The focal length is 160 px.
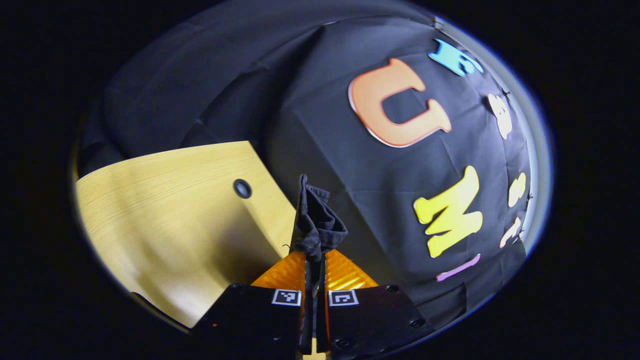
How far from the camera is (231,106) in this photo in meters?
0.45

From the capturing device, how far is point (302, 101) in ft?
1.34

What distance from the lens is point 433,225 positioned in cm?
44.5

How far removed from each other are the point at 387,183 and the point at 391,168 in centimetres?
5.1

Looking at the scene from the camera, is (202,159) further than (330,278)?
Yes

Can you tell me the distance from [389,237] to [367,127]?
407 millimetres

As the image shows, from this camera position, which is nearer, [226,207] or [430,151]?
[226,207]

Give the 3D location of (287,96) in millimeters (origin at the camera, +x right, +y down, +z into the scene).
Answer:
(-98, -296, 413)

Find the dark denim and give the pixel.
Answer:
(316, 220)

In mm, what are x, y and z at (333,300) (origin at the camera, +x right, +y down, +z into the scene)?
(6, 63, 56)

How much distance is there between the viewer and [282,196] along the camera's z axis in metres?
0.49

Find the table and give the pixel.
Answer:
(175, 210)

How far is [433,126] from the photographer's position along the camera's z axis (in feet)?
1.22

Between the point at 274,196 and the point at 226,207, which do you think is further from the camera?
the point at 274,196

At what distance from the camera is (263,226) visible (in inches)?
14.03

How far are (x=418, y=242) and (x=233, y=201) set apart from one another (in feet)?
1.99

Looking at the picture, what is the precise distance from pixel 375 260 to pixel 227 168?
618 millimetres

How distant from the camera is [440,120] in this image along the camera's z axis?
0.36 meters

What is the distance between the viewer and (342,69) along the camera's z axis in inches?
14.32
